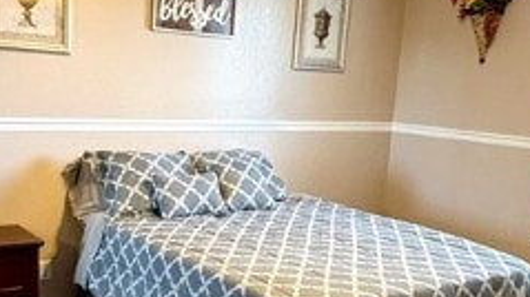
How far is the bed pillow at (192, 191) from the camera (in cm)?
347.5
